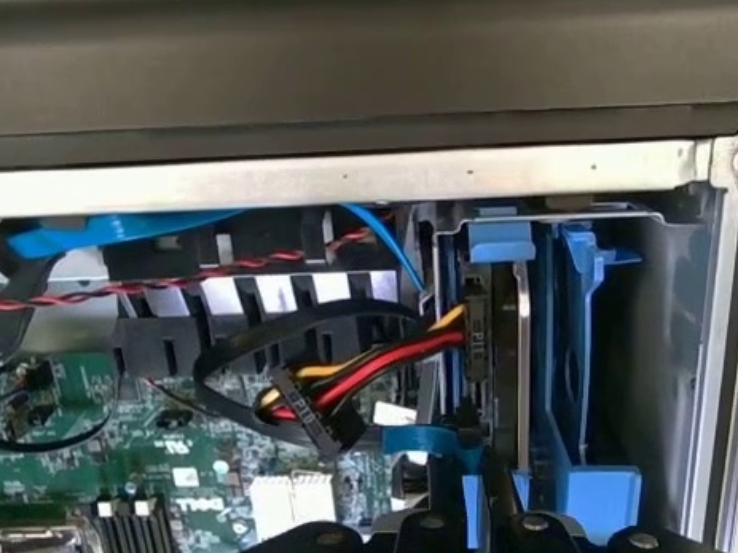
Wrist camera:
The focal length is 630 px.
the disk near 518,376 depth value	17.2 centimeters
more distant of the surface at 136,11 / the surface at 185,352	the surface at 185,352
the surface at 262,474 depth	34.3 centimeters
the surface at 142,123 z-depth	14.4 centimeters
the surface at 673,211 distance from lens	15.3 centimeters
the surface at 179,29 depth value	14.0 centimeters
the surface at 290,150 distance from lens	14.4 centimeters
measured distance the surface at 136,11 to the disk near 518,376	12.9 centimeters
